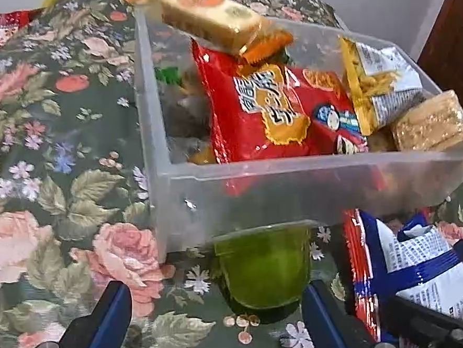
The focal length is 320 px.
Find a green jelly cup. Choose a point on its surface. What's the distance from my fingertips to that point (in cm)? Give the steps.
Where the fingertips would meet: pixel (217, 287), depth ≈ 13.1 cm
Green jelly cup: pixel (265, 265), depth ≈ 14.9 cm
Forward = object depth − fingertip depth = 14.9 − 13.1 = 1.8 cm
Right of the fingertips ≈ 2.2 cm
Down from the fingertips ≈ -0.5 cm
Total distance = √(forward² + right² + down²) = √(1.8² + 2.2² + (-0.5)²) = 2.9 cm
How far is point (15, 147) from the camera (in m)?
0.194
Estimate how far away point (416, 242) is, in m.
0.151
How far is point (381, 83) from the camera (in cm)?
17.6
